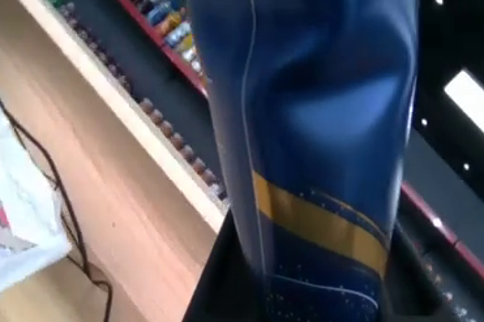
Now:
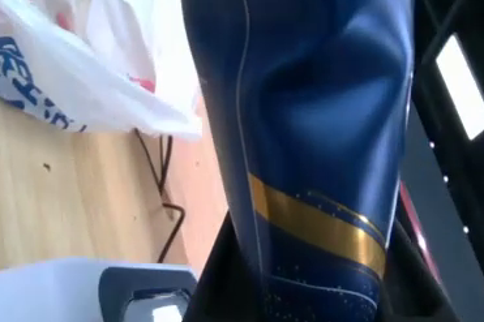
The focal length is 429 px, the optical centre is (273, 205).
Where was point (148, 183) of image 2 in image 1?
[67, 274]
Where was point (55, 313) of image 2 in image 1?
out of view
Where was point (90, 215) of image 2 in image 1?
out of view
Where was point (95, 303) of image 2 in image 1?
out of view
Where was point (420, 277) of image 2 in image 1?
on the gripper
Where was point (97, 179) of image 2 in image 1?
out of view
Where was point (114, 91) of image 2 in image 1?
out of view
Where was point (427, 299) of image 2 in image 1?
on the gripper
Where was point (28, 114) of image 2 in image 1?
out of view
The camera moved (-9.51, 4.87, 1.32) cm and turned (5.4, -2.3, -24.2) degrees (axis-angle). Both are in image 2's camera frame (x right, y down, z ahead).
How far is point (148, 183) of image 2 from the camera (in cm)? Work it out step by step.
In image 1: (67, 274)
Lens distortion: small
Without the rotation = (67, 274) rotated by (-5.4, 2.3, 24.2) degrees = (67, 226)
Shift in x = 67 − 148 = -81 px
Pixels from centre = 67 − 273 = -206 px
Depth = (focal length × move right − pixels from centre × move ahead) ÷ shift = (429 × (-9.51) − (-206) × 1.32) ÷ (-81) = (-4079.79 − (-271.92)) ÷ (-81) = -3807.87 ÷ (-81) = 47.0 cm
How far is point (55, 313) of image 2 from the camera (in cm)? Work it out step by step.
In image 1: out of view, so can't triangulate
Depth by eye ≈ 11.4 cm
